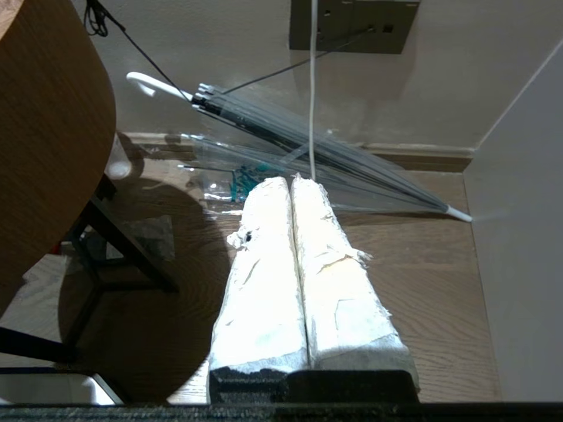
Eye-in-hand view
Query: Find the depth of the spot at 488,277. (Unit: mm)
Result: 739 mm
Query: How far away does the spot at 210,45 sit from the point where this was shot? (Unit: mm)
Result: 599 mm
Query: What's the camera's distance to the spot at 162,265? (Unit: mm)
Result: 752 mm
Query: Which is the closer of the two, the spot at 414,129 or the spot at 3,115?
Result: the spot at 3,115
Query: Is the spot at 358,71 located more distant from the camera compared to the spot at 39,149?
Result: yes
